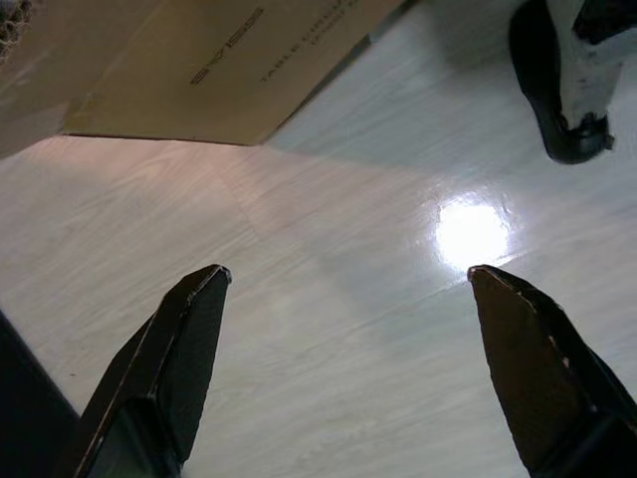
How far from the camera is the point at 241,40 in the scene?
229mm

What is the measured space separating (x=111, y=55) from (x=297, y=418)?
1.658 feet

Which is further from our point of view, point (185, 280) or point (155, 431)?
point (185, 280)

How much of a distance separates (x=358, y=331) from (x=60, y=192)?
435 mm

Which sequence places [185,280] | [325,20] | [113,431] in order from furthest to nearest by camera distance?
[325,20] → [185,280] → [113,431]

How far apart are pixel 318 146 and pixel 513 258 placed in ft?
0.881

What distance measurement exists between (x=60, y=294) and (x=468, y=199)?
55.5 cm

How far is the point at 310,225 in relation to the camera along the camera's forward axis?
50.1 cm

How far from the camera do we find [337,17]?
0.295 meters

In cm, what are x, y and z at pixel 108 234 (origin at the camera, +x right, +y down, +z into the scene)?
(-28.3, -0.3, 53.2)

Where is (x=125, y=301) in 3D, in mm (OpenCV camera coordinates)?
(-267, 87, 545)

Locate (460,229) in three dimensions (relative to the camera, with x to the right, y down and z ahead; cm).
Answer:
(16.7, -0.9, 48.7)

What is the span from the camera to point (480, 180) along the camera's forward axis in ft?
1.542

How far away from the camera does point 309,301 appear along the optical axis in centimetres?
51.8

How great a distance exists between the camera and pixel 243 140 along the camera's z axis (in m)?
0.444

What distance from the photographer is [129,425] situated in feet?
0.210

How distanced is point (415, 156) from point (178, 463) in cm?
44.2

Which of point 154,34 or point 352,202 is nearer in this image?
point 154,34

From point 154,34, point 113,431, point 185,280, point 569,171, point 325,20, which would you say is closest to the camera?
point 113,431

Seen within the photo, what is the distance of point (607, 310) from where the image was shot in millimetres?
469

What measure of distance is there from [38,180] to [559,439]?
63.5 cm

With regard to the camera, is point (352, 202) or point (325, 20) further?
point (352, 202)

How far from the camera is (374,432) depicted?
53.7 cm
